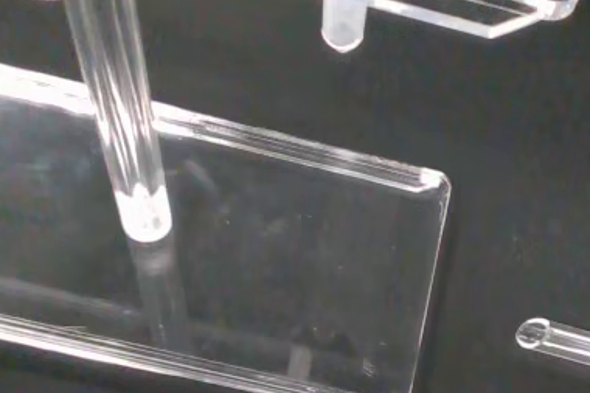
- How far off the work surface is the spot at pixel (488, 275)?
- 0.0 centimetres
